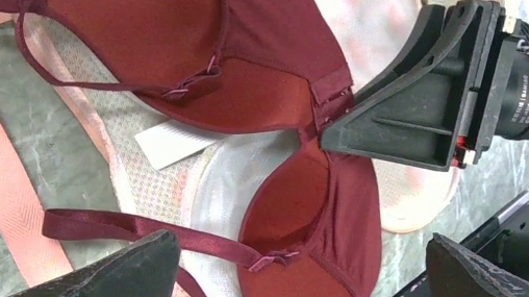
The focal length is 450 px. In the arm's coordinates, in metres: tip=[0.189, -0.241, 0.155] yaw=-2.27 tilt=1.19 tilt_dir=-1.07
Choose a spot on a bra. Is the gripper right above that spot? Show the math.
Bra: pixel (226, 56)
Where the gripper would land: (137, 246)
Offset right in the picture ~ 0.026 m
Offset up in the picture ~ 0.106 m
Picture right, in the arm's axes = (cos(yaw), sin(yaw)) = (cos(-2.27), sin(-2.27)) = (-0.644, -0.765)
Picture up, in the arm's axes = (-sin(yaw), cos(yaw)) = (0.765, -0.644)
Move = offset right * picture right + offset up * picture up = 0.026 * (-0.644, -0.765) + 0.106 * (0.765, -0.644) = (0.064, -0.088) m
Target = tip + move = (0.189, -0.241) + (0.064, -0.088) = (0.253, -0.329) m
Distance to move = sqrt(0.064**2 + (-0.088)**2) = 0.109 m
Lined up (within 0.02 m)? 0.109 >= 0.02, so no
